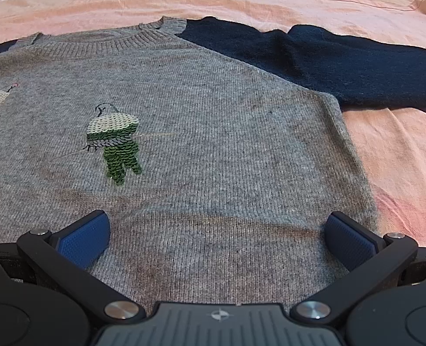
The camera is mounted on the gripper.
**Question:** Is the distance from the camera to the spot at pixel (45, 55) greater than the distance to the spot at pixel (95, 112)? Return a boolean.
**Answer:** true

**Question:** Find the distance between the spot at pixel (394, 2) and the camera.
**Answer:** About 457 millimetres.

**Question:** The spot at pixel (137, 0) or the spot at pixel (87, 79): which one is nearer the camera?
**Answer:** The closer one is the spot at pixel (87, 79).

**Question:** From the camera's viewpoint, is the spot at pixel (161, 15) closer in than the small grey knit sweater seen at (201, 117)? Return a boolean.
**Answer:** false

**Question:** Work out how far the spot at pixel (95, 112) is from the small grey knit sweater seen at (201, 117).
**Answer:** Around 66 millimetres, point to point.

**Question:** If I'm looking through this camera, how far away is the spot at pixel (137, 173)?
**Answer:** That's 156 millimetres.

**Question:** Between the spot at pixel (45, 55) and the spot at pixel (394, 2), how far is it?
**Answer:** That's roughly 554 millimetres.

